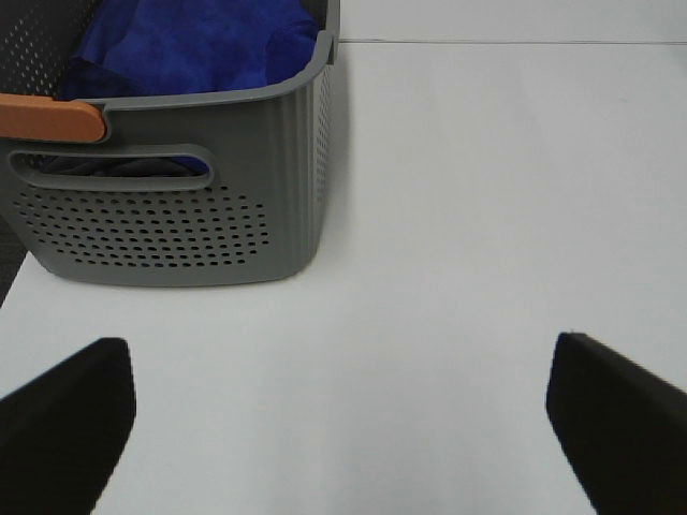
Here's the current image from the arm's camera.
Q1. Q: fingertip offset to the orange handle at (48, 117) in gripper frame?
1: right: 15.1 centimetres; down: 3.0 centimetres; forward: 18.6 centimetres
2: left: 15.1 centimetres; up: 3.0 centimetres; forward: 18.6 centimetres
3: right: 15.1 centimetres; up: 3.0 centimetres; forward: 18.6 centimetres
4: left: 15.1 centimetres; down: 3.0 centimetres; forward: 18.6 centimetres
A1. 2

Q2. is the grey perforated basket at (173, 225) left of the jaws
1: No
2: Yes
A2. 2

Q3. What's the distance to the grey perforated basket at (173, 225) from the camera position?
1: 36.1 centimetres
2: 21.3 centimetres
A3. 1

